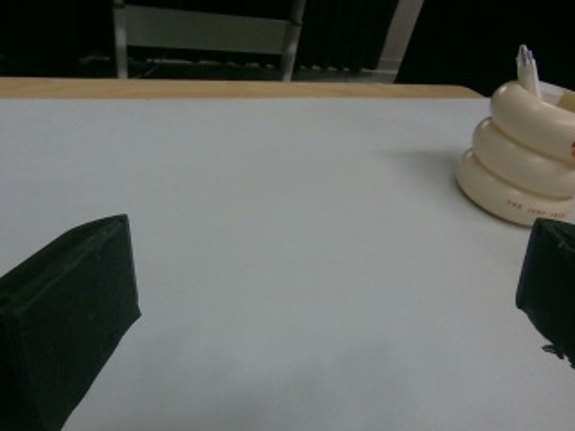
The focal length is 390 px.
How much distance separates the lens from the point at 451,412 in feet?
0.61

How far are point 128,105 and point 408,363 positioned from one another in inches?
12.51

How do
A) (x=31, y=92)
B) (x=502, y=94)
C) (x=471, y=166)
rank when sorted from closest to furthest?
(x=502, y=94)
(x=471, y=166)
(x=31, y=92)

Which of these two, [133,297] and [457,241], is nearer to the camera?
[133,297]

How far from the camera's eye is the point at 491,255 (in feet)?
0.96

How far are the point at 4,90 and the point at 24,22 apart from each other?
137.2cm

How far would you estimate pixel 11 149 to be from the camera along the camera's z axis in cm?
27.1

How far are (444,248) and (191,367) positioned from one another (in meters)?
0.20

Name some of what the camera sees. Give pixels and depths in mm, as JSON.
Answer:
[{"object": "holder", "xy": [538, 162], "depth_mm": 298}]

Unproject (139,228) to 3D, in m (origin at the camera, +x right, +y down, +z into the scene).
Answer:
(-0.090, 0.008, 0.237)

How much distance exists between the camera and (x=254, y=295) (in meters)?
0.21

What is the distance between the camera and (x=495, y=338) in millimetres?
228

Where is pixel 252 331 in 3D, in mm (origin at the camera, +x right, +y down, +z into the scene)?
(-18, 59, 198)

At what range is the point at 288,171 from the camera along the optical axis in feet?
1.07

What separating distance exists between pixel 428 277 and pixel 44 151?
0.924 ft

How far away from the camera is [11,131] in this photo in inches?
11.30

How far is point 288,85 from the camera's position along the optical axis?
0.54m

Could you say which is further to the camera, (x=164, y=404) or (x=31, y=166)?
(x=31, y=166)
